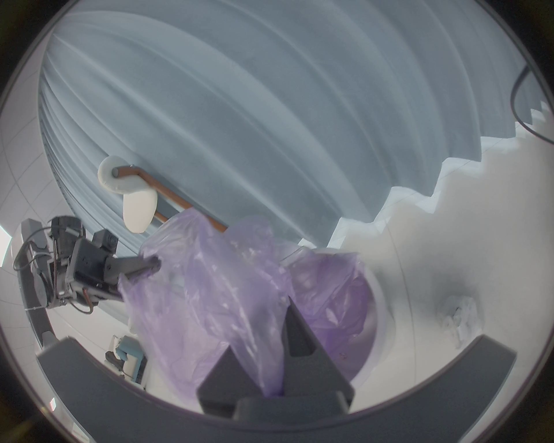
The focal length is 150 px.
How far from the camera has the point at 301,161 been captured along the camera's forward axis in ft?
1.25

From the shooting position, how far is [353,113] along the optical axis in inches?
11.23

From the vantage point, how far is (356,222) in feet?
1.63

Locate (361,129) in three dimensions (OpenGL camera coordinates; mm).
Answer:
(214, 233, -306)

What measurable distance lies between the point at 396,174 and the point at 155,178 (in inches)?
29.98

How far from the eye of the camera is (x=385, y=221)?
408mm

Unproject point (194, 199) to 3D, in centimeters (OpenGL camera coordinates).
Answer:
(-27.4, 7.5, -46.1)

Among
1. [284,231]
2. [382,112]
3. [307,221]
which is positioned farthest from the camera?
[284,231]

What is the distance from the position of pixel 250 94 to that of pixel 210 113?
0.11 meters

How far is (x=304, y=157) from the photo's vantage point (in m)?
0.36

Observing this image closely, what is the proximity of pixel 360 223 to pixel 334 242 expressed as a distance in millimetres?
113

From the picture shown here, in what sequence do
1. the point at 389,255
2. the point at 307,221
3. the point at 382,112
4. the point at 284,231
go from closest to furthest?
the point at 382,112 < the point at 389,255 < the point at 307,221 < the point at 284,231

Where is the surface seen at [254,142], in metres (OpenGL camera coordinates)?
(-0.056, 0.198, -0.347)

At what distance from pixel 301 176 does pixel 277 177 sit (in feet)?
0.24

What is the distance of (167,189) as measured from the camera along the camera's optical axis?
16.10 inches

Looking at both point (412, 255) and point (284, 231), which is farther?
point (284, 231)

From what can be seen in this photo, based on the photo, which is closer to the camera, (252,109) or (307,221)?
(252,109)

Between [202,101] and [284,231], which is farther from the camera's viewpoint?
[284,231]

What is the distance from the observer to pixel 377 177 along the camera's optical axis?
0.36m

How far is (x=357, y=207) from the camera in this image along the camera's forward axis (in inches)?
15.96

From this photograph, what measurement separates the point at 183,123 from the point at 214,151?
106mm

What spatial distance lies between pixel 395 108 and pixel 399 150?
0.12 metres

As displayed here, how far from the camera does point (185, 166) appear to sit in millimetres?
419
